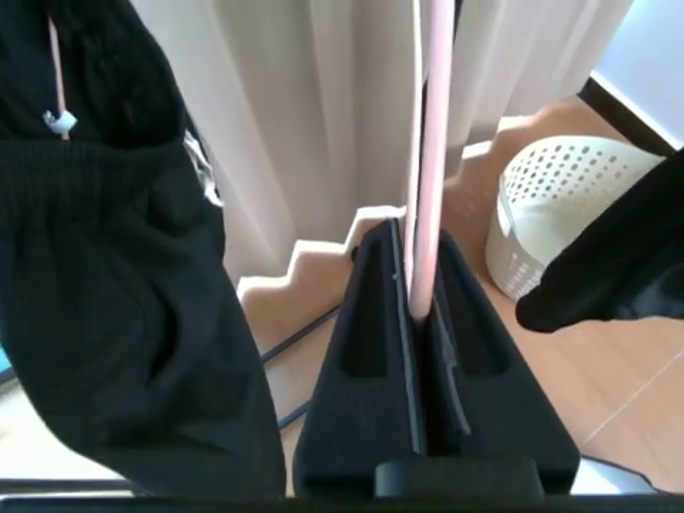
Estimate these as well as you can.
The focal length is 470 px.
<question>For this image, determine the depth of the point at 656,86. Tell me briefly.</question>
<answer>That's 4.2 ft.</answer>
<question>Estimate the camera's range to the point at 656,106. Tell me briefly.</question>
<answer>Its depth is about 4.3 ft.</answer>
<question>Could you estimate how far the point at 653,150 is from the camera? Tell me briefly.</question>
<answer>Maybe 4.5 ft.</answer>
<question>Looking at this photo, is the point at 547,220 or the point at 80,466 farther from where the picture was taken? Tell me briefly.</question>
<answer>The more distant is the point at 547,220.</answer>
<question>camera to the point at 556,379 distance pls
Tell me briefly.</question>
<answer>Estimated at 3.7 ft.</answer>
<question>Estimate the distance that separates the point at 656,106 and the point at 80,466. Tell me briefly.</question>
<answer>5.9 ft or so.</answer>
